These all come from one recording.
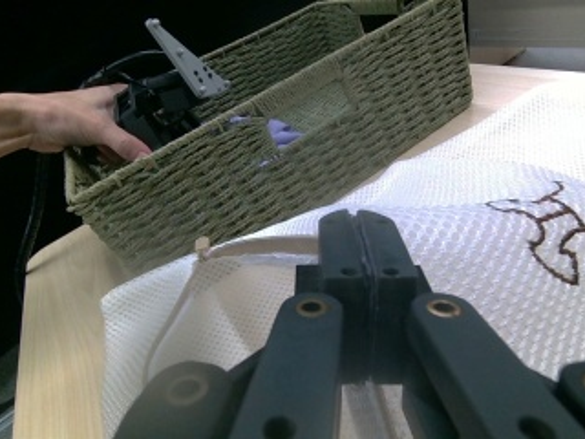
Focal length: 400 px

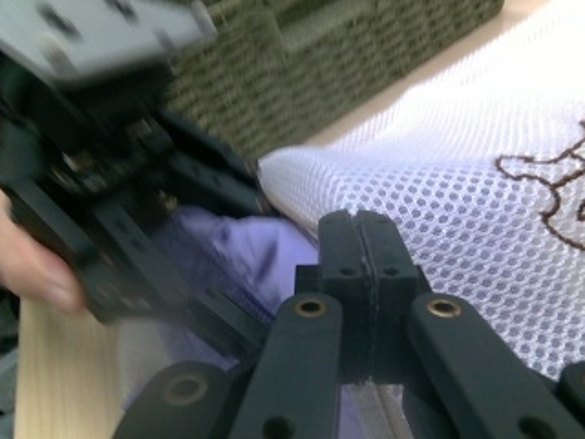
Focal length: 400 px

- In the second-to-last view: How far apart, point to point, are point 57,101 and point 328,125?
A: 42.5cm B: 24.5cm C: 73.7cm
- B
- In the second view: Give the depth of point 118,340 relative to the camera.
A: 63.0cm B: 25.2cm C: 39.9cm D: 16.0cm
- B
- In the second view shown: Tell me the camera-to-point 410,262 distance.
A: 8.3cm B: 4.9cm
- A
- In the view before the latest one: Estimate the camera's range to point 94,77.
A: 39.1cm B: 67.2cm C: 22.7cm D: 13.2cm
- A
